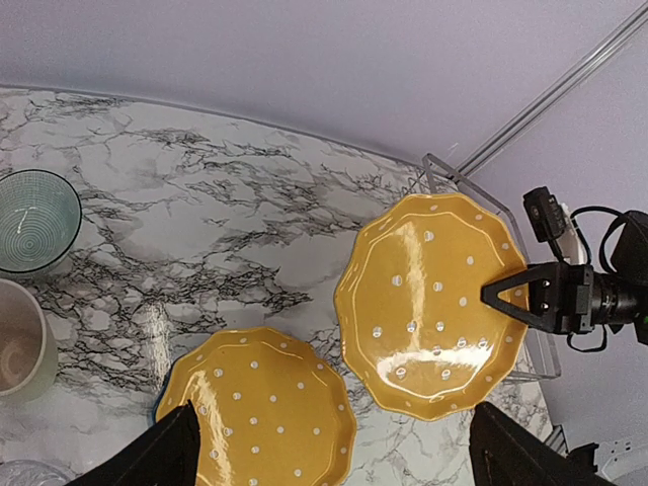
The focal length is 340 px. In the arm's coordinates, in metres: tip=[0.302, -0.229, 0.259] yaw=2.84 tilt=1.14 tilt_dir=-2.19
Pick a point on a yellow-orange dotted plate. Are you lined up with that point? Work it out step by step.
Yellow-orange dotted plate: at (428, 348)
Where the gripper would land if lowered vertically: (185, 439)
Offset right in the picture ≈ 0.160 m
Offset up in the picture ≈ 0.078 m
Picture right, in the arm's axes = (cos(yaw), sin(yaw)) = (cos(2.84), sin(2.84)) = (-0.955, 0.297)
Picture up, in the arm's axes = (-sin(yaw), cos(yaw)) = (-0.297, -0.955)
Move = offset right · picture right + offset up · picture up = 0.160 · (-0.955, 0.297) + 0.078 · (-0.297, -0.955) = (-0.176, -0.027) m
Target = tip + move = (0.302, -0.229) + (-0.176, -0.027) = (0.126, -0.256) m
Length of the move = √((-0.176)² + (-0.027)²) = 0.178 m
Lined up (within 0.02 m)? 0.178 ≥ 0.02, so no
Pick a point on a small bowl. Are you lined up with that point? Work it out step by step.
Small bowl: at (38, 201)
Where the gripper would land if lowered vertically: (185, 439)
Offset right in the picture ≈ -0.210 m
Offset up in the picture ≈ 0.185 m
Picture right, in the arm's axes = (cos(yaw), sin(yaw)) = (cos(2.84), sin(2.84)) = (-0.955, 0.297)
Picture up, in the arm's axes = (-sin(yaw), cos(yaw)) = (-0.297, -0.955)
Move = offset right · picture right + offset up · picture up = -0.210 · (-0.955, 0.297) + 0.185 · (-0.297, -0.955) = (0.146, -0.239) m
Target = tip + move = (0.302, -0.229) + (0.146, -0.239) = (0.448, -0.468) m
Length of the move = √(0.146² + (-0.239)²) = 0.280 m
Lined up (within 0.02 m)? 0.280 ≥ 0.02, so no
